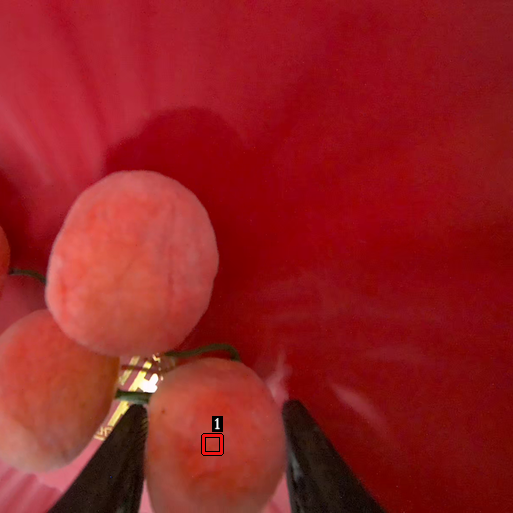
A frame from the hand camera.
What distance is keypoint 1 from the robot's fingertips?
approx 0.020 m

